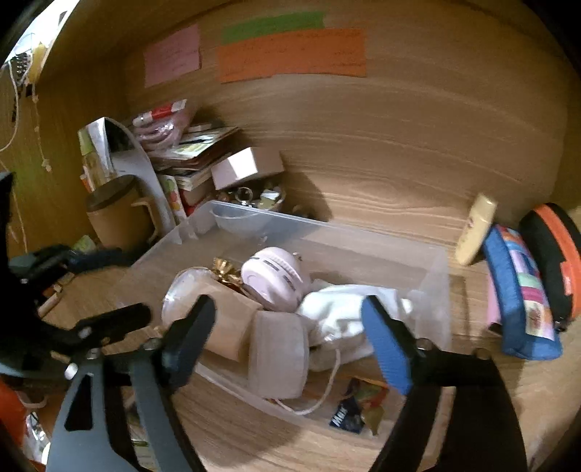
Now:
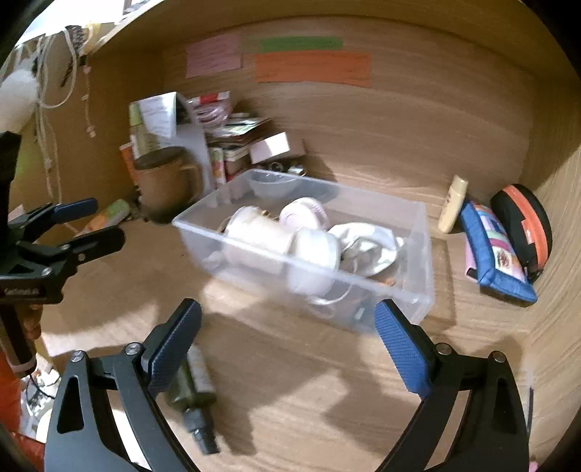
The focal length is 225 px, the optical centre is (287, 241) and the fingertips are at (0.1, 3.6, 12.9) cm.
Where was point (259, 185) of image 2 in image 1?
[223, 220]
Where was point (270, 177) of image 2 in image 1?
[234, 211]
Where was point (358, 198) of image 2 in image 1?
[352, 238]
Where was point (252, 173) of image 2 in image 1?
[212, 206]
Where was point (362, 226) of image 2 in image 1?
[351, 299]
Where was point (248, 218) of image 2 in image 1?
[192, 289]
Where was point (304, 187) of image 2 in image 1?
[277, 223]
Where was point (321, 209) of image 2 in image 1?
[294, 268]
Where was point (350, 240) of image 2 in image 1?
[331, 325]
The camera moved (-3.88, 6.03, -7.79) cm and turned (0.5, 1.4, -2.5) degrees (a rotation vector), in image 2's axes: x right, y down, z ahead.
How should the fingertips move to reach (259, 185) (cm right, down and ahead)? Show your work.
Same point in image 1: (223, 220)
Lens distortion: small
Without the rotation = (223, 220) rotated by (-0.5, -1.4, 2.5) degrees = (218, 219)
Disparity in x = 218 - 259 = -41 px
Pixels from centre = 218 - 287 = -69 px
Depth = (focal length * move right - pixels from centre * move ahead) / disparity = (225 * (-3.88) - (-69) * (-7.79)) / (-41) = (-873 - 537.51) / (-41) = -1410.51 / (-41) = 34.4 cm
Right of the camera ≈ -4.3 cm
Down from the camera ≈ -8.8 cm
From the fingertips = (right, down, depth) - fingertips = (-4.3, -8.8, 34.4) - (0.1, 3.6, 12.9) = (-4.4, -12.4, 21.5) cm
Between the fingers? no
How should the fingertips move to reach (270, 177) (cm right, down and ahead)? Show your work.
Same point in image 1: (234, 211)
Lens distortion: small
Without the rotation = (234, 211) rotated by (-0.5, -1.4, 2.5) degrees = (230, 210)
Disparity in x = 230 - 270 = -40 px
Pixels from centre = 230 - 287 = -57 px
Depth = (focal length * move right - pixels from centre * move ahead) / disparity = (225 * (-3.88) - (-57) * (-7.79)) / (-40) = (-873 - 444.03) / (-40) = -1317.03 / (-40) = 32.9 cm
Right of the camera ≈ -2.6 cm
Down from the camera ≈ -9.6 cm
From the fingertips = (right, down, depth) - fingertips = (-2.6, -9.6, 32.9) - (0.1, 3.6, 12.9) = (-2.7, -13.2, 20.0) cm
Between the fingers? no
